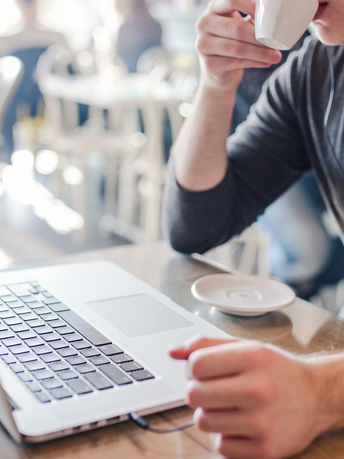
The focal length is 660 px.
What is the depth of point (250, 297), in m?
0.88
